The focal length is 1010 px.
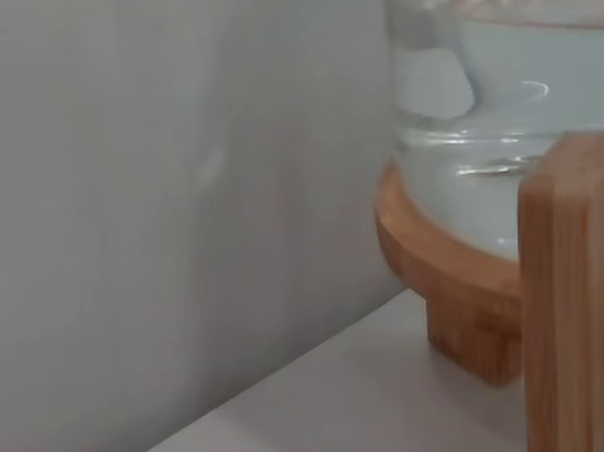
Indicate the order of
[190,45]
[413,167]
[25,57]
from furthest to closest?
[190,45] > [25,57] > [413,167]

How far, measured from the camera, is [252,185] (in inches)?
14.96

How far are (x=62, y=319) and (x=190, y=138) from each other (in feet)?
0.243

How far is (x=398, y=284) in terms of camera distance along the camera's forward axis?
455mm

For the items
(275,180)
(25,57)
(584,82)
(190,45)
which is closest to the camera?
(584,82)

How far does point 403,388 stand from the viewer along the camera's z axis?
37.6 centimetres

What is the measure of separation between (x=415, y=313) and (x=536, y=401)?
21.6 centimetres

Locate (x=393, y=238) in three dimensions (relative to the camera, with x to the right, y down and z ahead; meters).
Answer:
(0.024, 0.003, 0.265)

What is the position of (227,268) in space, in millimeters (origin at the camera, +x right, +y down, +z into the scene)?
(-28, 16, 382)

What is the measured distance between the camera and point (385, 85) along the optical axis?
41.6 centimetres

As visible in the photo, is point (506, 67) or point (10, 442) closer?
point (506, 67)

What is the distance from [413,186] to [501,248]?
0.127ft

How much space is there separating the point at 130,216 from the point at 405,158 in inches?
4.45

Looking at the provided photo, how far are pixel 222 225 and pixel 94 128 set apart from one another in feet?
0.224

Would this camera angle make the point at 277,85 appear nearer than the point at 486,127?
No

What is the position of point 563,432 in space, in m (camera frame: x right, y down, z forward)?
(0.053, 0.042, 0.205)

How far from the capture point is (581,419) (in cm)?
20.4

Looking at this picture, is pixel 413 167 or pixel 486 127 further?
pixel 413 167

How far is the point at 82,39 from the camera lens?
315mm

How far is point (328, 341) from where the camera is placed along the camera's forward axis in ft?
1.345

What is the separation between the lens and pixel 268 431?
14.20 inches

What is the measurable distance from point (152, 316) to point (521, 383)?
135mm

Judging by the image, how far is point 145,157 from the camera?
13.50 inches
